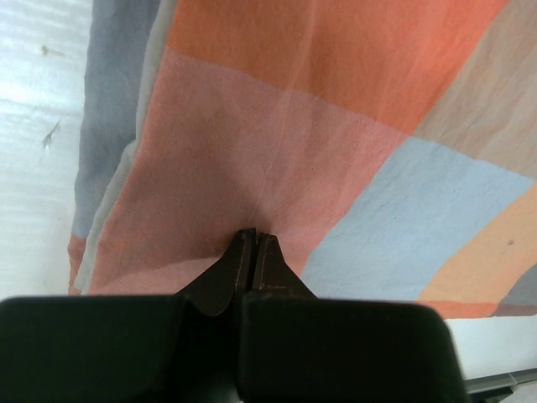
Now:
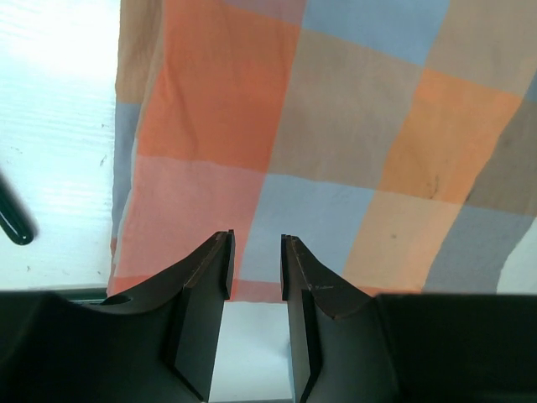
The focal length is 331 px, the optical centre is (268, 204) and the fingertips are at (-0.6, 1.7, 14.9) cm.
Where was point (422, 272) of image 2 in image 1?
[510, 284]
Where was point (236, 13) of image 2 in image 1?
out of view
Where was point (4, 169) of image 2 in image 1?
out of view
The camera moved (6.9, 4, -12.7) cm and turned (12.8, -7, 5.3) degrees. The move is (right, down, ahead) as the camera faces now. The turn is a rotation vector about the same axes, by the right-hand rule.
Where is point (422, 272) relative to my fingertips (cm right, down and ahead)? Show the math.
In image 1: (510, 284)
Lens distortion: small
With the camera's turn undone = (510, 284) rotated by (-12.8, 7, -5.3) degrees = (615, 352)
Parallax in x = 615 - 422 = 193 px
Pixels from centre = 615 - 268 = 347 px
Depth = (focal length * move right - pixels from centre * move ahead) / parallax = (331 * 6.9 - 347 * (-12.7)) / 193 = (2283.9 - (-4406.9)) / 193 = 6690.8 / 193 = 34.7 cm
Right of the camera ~ 16.3 cm
Down from the camera ~ 7.2 cm
Offset = (right, down, depth) - fingertips = (16.3, 7.2, 34.7) - (-0.6, 1.7, 14.9) = (16.9, 5.5, 19.8) cm
Between the fingers? no
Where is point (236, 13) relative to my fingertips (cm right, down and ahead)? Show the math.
In image 1: out of view, so can't triangulate
Depth ~ 20.2 cm
Right of the camera ~ -2.0 cm
Down from the camera ~ -11.8 cm
Offset = (right, down, depth) - fingertips = (-2.0, -11.8, 20.2) - (-0.6, 1.7, 14.9) = (-1.4, -13.5, 5.3) cm
Between the fingers? no
